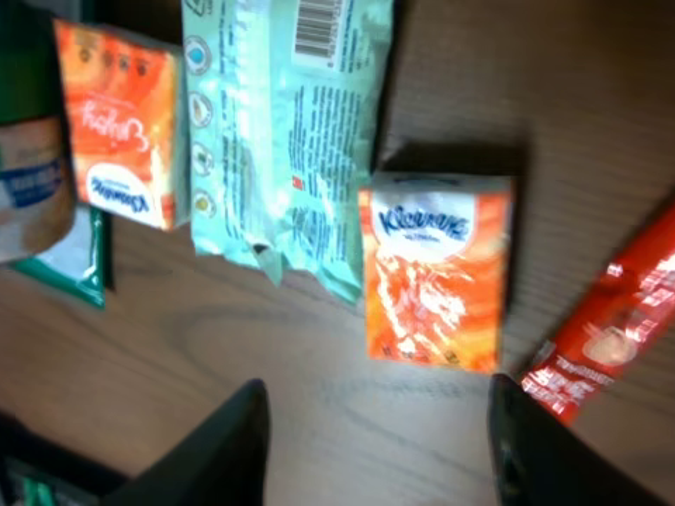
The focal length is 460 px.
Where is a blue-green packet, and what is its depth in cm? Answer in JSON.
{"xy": [286, 56], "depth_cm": 15.2}
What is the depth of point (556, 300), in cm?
18.4
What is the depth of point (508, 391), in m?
0.083
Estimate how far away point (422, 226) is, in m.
0.155
